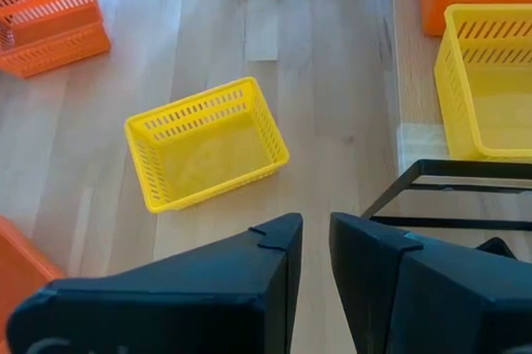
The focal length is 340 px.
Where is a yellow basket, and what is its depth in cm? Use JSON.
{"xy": [205, 141], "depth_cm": 41.7}
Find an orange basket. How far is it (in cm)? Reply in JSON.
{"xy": [35, 19], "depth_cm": 47.3}
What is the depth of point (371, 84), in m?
0.452
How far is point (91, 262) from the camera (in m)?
0.368
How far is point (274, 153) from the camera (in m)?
0.388
